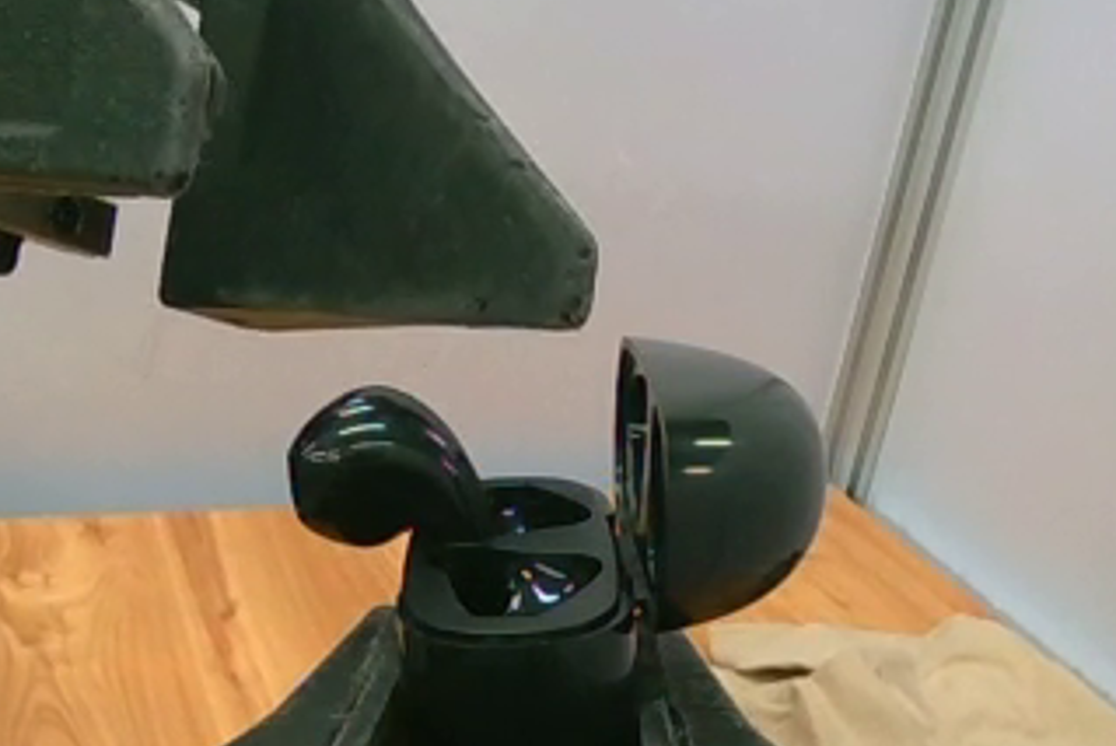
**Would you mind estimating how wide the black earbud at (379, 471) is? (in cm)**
It measures about 1.7 centimeters.

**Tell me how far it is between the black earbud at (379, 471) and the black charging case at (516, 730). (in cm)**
About 2.7 centimeters apart.

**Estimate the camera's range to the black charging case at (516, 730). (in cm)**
Roughly 11.1 centimeters.

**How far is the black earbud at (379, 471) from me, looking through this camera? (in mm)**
Its depth is about 122 millimeters.

